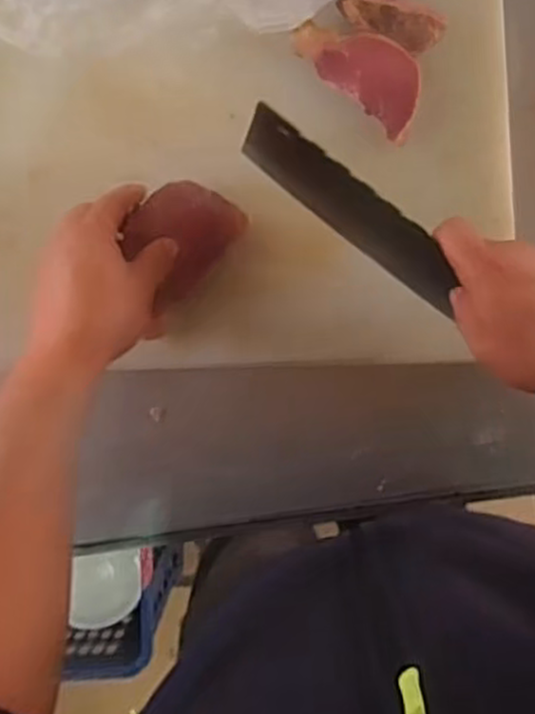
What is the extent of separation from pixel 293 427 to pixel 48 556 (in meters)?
0.218

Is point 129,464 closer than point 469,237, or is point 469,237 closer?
point 469,237

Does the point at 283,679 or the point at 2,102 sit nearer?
the point at 283,679

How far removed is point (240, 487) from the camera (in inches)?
24.13

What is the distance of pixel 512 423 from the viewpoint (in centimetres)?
59.1

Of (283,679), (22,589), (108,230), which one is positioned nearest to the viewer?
(283,679)

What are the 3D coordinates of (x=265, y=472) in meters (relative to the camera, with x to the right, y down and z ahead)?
(0.002, 0.081, 0.611)

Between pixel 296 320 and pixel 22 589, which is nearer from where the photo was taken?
pixel 22 589

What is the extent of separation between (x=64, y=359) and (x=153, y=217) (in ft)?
0.439

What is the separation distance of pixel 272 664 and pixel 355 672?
0.046 metres

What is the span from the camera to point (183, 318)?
1.841 feet

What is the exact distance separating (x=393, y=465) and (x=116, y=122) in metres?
0.335

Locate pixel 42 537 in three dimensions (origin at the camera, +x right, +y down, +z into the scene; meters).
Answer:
(-0.113, 0.086, 0.439)

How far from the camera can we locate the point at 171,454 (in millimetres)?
608

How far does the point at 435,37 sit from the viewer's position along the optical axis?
0.531 meters

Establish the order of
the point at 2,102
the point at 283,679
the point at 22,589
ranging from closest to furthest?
the point at 283,679 < the point at 22,589 < the point at 2,102

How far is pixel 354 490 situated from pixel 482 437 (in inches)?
4.09

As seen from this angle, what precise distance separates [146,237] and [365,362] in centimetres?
19.1

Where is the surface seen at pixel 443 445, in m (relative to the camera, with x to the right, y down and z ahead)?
(0.135, 0.063, 0.596)

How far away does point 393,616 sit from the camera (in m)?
0.381

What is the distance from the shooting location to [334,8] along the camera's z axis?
53.9 centimetres

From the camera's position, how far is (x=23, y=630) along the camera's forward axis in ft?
1.355

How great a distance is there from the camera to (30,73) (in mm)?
561
